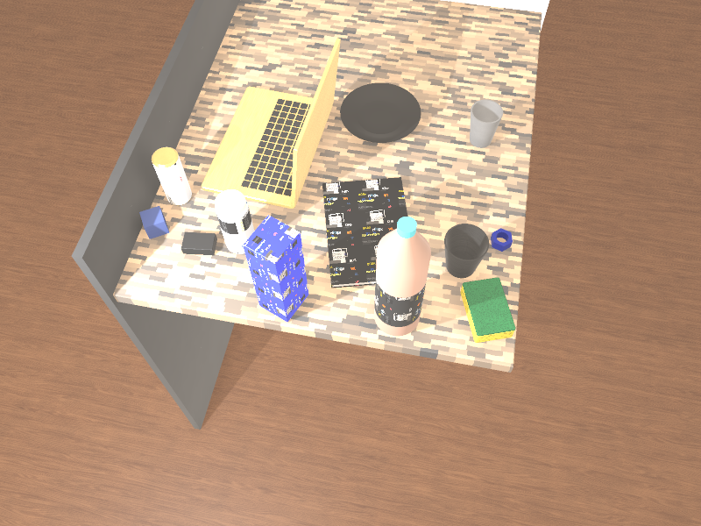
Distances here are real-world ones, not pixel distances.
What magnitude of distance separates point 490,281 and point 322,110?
1.652 feet

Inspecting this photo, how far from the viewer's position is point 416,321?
1239 mm

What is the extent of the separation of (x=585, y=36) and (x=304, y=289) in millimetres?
2256

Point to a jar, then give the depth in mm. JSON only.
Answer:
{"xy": [234, 219], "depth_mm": 1244}

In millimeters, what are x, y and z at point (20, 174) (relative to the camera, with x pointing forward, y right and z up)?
(2562, -1271, 343)

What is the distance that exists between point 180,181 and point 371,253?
0.417 m

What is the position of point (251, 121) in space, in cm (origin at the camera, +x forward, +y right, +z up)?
(152.1, -22.7, 32.4)

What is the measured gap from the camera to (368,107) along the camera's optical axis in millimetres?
1550

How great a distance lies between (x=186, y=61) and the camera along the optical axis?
1.474 meters

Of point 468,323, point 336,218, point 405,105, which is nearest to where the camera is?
point 468,323

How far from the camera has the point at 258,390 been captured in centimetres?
210.7

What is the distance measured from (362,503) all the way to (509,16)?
1.401 meters

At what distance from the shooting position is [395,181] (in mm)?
1428

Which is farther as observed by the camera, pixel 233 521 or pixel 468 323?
pixel 233 521

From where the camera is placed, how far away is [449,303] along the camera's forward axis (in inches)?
50.80

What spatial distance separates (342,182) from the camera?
1.428 m

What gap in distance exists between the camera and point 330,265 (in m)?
1.323

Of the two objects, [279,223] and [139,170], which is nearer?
[279,223]
